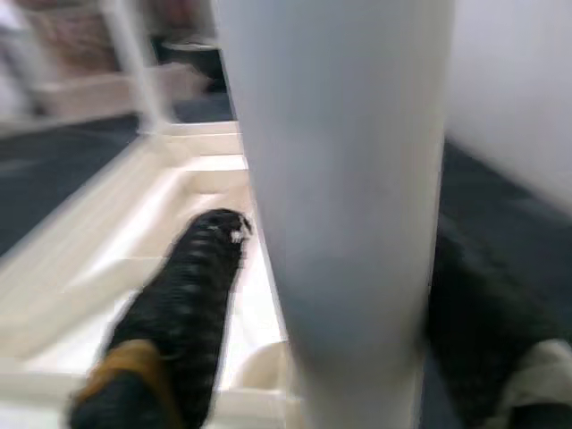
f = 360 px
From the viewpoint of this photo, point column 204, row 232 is 82 millimetres away.
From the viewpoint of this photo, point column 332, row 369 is 76 millimetres away.
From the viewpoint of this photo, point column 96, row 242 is 352 millimetres away.
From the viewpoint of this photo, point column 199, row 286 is 68 millimetres away.
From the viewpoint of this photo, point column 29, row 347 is 263 millimetres away.
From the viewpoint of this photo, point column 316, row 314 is 69 millimetres away.
